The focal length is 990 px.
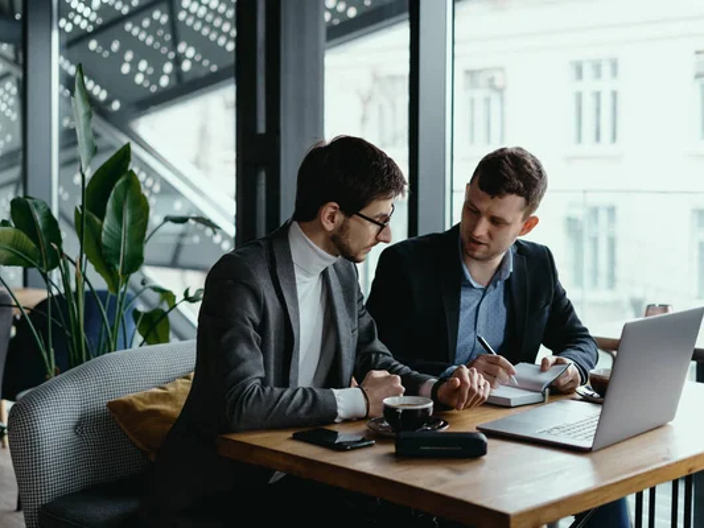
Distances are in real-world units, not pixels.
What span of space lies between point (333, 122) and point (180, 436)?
6.35ft

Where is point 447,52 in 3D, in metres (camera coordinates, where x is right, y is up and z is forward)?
(0.32, 0.70, 3.28)

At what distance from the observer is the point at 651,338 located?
1.80m

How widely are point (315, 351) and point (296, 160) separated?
1440 millimetres

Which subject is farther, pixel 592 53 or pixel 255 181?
pixel 592 53

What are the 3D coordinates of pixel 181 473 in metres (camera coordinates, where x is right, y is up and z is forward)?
(-0.34, -0.42, 1.98)

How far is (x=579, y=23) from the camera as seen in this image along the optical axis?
426 cm

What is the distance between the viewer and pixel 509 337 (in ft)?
8.56

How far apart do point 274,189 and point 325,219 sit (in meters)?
1.42

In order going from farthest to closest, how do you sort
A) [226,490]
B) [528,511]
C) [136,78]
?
1. [136,78]
2. [226,490]
3. [528,511]

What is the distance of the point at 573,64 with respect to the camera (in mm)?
4370

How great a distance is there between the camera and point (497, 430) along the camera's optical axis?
185 centimetres

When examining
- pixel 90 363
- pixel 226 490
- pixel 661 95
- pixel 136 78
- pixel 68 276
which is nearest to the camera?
pixel 226 490

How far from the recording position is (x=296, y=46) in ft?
11.3

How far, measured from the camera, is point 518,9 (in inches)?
167

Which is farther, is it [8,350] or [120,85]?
[120,85]

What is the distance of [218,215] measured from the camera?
17.1 feet

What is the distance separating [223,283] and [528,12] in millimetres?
2698

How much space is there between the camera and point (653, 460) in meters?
1.70

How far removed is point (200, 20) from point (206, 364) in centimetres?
329

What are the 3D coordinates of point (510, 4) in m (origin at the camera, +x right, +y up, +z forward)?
(0.68, 1.12, 4.26)

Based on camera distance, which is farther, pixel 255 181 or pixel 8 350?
pixel 8 350

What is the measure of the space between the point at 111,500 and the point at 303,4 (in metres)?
1.96
